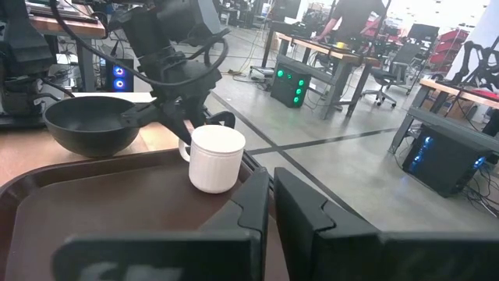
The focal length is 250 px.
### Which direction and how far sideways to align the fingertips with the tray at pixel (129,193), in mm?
191 left

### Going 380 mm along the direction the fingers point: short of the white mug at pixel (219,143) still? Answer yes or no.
no

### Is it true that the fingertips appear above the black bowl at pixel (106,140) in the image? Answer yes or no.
no

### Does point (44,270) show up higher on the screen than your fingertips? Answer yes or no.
no

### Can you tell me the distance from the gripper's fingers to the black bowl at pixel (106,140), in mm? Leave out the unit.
376

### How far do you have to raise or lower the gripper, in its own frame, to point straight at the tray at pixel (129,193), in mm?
156 down

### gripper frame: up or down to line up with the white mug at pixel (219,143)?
down

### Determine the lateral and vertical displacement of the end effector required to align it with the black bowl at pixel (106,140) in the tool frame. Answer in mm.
237 left; 86 down

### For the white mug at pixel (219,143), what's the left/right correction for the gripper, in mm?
55 left

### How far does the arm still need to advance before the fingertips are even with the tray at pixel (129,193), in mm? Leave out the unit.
233

